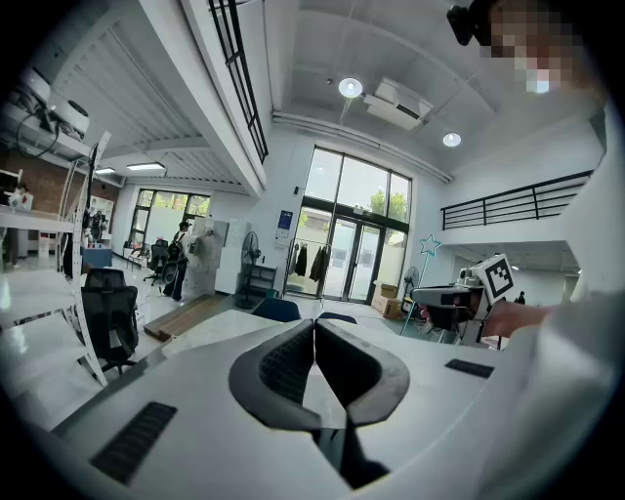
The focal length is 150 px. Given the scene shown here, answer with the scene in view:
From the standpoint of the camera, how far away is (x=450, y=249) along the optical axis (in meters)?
4.747

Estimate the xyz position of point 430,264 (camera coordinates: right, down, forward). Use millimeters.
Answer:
(4240, 583, 4586)

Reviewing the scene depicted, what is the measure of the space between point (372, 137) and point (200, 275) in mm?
6863

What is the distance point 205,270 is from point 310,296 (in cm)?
316.5

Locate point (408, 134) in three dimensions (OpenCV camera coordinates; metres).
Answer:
(3.497, -4.250, 4.104)

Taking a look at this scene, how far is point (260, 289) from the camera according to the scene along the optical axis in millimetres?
3870

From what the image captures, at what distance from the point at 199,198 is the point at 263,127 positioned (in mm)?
3121

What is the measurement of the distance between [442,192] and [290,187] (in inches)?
249.84

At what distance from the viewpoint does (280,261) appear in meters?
4.171

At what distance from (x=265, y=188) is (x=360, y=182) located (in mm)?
3301

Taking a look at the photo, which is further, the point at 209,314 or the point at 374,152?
the point at 374,152

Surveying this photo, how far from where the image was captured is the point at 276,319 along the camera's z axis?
4.031 feet

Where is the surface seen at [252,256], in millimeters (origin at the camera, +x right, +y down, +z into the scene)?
(-1301, 169, 2946)

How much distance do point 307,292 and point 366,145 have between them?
218.54 inches

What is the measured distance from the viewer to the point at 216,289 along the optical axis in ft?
11.239

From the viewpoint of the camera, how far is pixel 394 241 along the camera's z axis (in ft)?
16.271

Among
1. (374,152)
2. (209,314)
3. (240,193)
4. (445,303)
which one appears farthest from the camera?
(374,152)

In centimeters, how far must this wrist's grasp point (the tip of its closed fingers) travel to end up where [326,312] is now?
132.7

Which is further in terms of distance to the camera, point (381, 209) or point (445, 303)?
point (381, 209)

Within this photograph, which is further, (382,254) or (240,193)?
(382,254)

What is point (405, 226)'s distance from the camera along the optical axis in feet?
16.440

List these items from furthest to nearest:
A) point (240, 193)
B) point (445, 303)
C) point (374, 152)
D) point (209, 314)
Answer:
point (374, 152) > point (240, 193) > point (209, 314) > point (445, 303)

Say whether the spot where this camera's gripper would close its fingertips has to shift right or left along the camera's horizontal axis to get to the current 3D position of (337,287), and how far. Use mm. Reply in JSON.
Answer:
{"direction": "right", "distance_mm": 746}

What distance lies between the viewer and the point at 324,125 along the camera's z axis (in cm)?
402.6

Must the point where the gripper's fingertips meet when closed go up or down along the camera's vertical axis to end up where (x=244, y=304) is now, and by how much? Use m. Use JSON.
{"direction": "down", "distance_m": 1.204}

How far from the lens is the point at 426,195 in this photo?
485.8 cm

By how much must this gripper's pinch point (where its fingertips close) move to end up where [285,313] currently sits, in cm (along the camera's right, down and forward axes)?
(-27.6, 55.6, 117.4)
